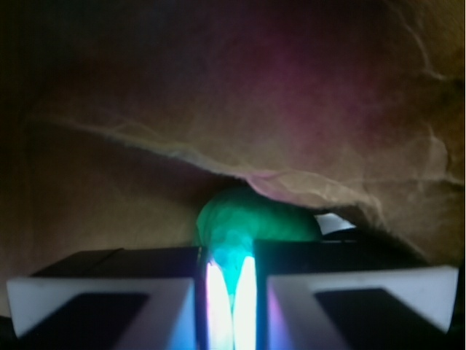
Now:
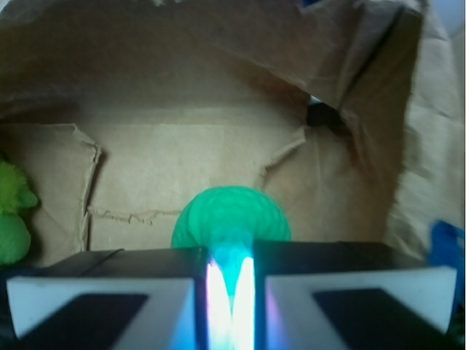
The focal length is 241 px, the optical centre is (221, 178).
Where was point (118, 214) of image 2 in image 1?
out of view
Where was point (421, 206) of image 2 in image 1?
out of view
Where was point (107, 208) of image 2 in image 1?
out of view
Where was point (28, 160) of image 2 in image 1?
out of view
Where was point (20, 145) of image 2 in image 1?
out of view
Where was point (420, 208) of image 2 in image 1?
out of view
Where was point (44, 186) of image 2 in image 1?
out of view
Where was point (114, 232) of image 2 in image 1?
out of view
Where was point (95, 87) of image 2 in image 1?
out of view
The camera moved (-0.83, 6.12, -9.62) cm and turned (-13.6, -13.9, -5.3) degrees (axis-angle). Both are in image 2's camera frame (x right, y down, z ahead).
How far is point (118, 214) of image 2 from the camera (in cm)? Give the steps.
Match in image 1: out of view, so can't triangulate
Estimated depth: about 15.1 cm
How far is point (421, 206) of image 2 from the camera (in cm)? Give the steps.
Match in image 1: out of view, so can't triangulate
Estimated depth: about 7.1 cm
